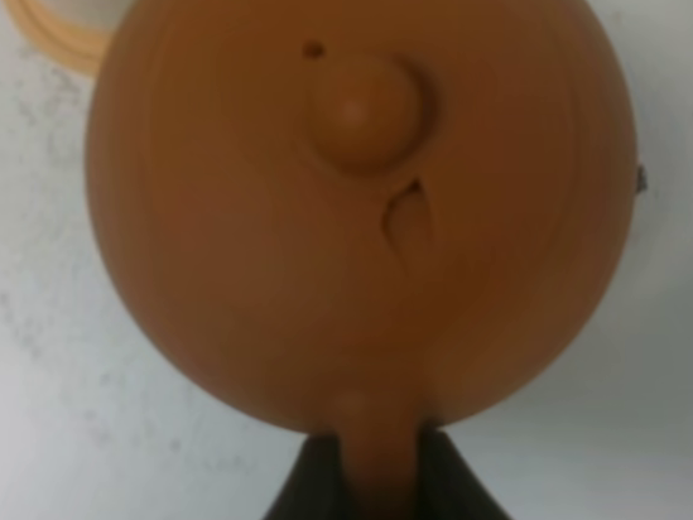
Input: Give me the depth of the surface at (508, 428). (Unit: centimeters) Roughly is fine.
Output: 23cm
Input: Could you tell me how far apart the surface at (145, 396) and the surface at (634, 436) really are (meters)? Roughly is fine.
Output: 0.15m
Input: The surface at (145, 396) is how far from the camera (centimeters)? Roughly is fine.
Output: 22cm
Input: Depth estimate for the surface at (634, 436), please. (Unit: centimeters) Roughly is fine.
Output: 23cm
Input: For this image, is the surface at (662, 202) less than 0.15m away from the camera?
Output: No
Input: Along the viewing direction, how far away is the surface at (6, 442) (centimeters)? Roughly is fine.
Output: 22cm
